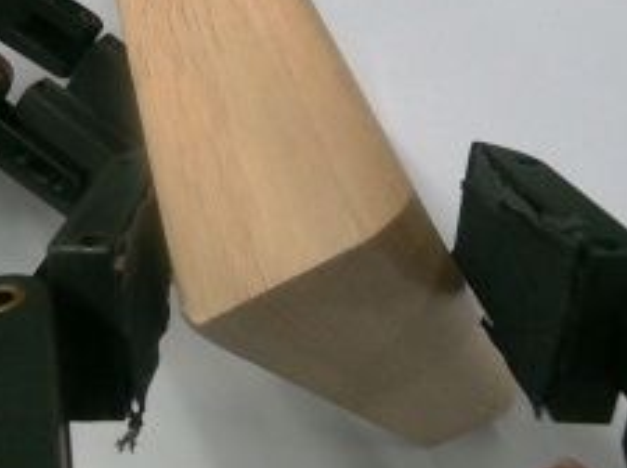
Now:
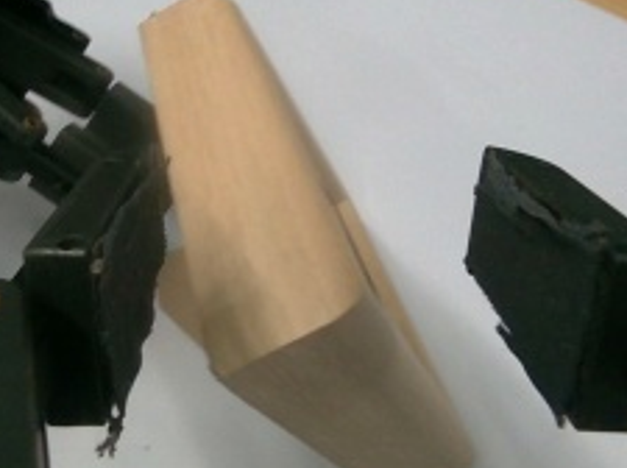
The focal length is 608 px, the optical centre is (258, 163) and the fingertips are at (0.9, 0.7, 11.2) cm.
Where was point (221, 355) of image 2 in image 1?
[199, 297]
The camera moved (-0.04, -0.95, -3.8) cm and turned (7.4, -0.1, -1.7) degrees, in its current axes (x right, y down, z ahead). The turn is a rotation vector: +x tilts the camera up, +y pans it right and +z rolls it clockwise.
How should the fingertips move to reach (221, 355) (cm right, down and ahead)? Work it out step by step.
Same point in image 1: (199, 297)
Lens distortion: small
Without the rotation = (199, 297) rotated by (-7.4, 0.1, 1.7) degrees = (193, 380)
Shift in x = 193 - 221 = -28 px
Pixels from centre = 193 - 258 = -65 px
Depth = (focal length · move right - pixels from centre · move ahead) / shift = (608 · (-0.04) - (-65) · (-3.8)) / (-28) = (-24.32 - 247) / (-28) = -271.32 / (-28) = 9.7 cm
Right of the camera = (x - centre x) · depth / focal length = (221 - 258) · 9.7 / 608 = -0.6 cm
Down from the camera = (y - centre y) · depth / focal length = (355 - 163) · 9.7 / 608 = 3.1 cm
From the fingertips = (right, down, depth) - fingertips = (-0.6, 3.1, 9.7) - (0.9, 0.7, 11.2) = (-1.5, 2.4, -1.5) cm
Between the fingers? no
